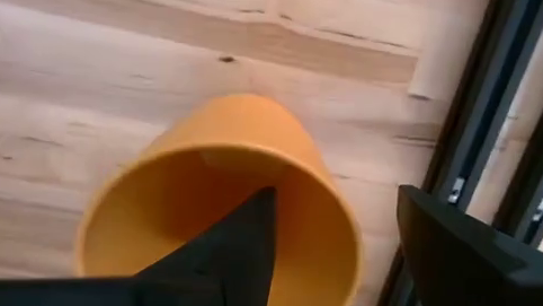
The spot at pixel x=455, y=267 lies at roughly 2.8in from the camera.
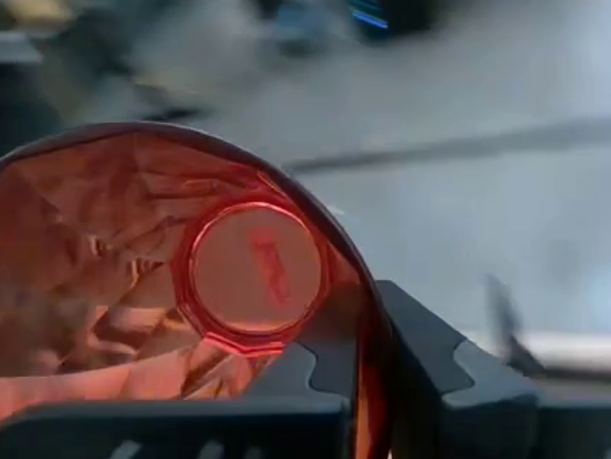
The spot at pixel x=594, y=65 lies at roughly 71.4in from the camera.
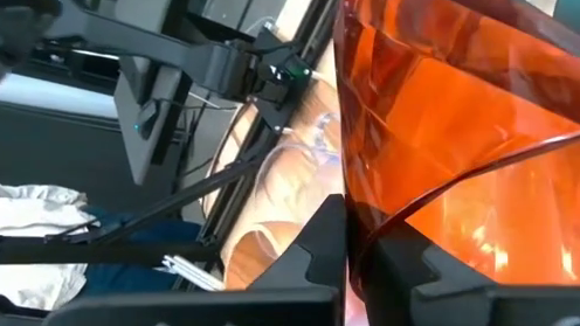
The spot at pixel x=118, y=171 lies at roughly 118.7in from the camera.
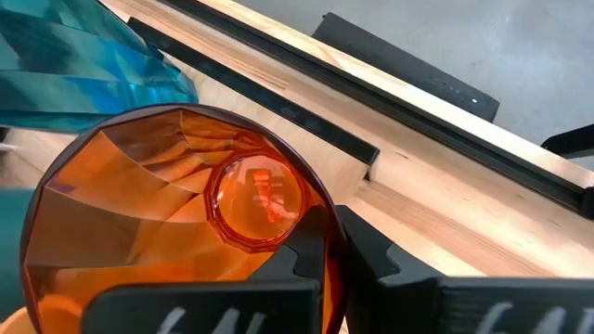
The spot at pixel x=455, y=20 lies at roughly 45.1in from the camera.
